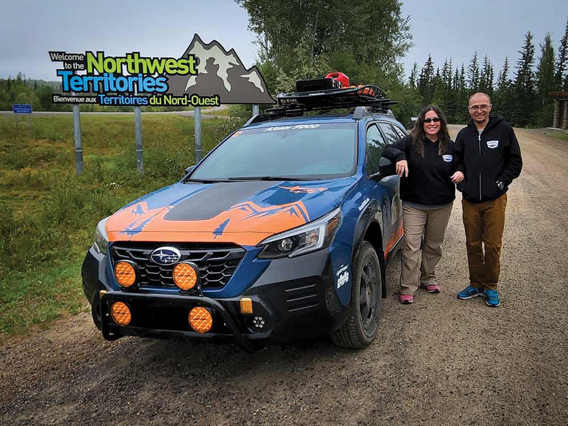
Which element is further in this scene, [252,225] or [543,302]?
[543,302]

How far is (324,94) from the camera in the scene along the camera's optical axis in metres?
5.52

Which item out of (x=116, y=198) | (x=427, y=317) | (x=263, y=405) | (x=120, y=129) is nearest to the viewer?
(x=263, y=405)

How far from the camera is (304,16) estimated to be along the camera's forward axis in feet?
85.3

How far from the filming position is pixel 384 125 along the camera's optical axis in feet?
18.2

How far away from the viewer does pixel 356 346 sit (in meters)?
3.61

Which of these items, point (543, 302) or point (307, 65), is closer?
point (543, 302)

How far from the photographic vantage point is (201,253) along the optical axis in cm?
297

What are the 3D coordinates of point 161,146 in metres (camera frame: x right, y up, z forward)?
(-4.27, 2.30, 16.70)

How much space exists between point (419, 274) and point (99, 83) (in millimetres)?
10187

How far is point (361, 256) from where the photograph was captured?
3562 mm

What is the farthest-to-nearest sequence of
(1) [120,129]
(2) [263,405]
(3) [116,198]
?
(1) [120,129]
(3) [116,198]
(2) [263,405]

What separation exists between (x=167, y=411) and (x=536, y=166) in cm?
1547

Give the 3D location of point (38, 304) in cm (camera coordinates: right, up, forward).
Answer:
(-260, -97, 509)

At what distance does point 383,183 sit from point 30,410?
132 inches

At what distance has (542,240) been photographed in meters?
6.88

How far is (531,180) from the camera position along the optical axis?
1262 centimetres

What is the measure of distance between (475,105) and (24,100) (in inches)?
1371

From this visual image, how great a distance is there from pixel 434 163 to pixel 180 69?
10738 millimetres

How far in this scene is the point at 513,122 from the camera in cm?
7094

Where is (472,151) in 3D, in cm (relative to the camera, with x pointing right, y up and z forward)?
(181, 59, 462)

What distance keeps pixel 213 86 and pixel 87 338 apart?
1116 centimetres

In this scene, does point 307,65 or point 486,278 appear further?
point 307,65
